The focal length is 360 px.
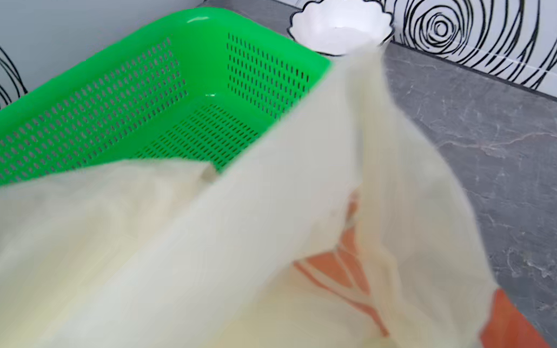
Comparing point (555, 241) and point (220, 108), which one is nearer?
point (555, 241)

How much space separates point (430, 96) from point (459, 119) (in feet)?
0.155

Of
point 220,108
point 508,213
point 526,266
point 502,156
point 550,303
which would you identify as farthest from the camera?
point 220,108

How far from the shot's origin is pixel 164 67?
0.465 meters

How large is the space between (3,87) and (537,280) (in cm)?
70.5

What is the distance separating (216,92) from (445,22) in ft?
1.097

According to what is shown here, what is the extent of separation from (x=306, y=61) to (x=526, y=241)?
27.1cm

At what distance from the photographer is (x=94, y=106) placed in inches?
16.53

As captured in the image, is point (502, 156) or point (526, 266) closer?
point (526, 266)

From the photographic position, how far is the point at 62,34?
0.584 meters

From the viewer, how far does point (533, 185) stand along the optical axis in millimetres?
391

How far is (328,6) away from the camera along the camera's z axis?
570mm

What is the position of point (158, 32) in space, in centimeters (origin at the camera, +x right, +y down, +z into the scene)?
(-14.2, -15.2, 44.7)

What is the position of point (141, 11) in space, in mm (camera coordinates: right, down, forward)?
(-242, -261, 674)

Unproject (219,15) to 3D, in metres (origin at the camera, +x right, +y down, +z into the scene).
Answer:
(-0.070, -0.170, 0.453)

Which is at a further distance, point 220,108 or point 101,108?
point 220,108

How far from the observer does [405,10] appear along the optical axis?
57.8 cm

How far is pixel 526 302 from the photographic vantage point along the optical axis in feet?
1.024

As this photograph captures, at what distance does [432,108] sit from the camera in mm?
474

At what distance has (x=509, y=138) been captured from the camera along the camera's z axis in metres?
0.435

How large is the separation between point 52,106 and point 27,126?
3.2 centimetres

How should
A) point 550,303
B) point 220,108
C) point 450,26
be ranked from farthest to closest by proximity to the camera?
point 450,26, point 220,108, point 550,303

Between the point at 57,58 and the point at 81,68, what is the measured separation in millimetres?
238
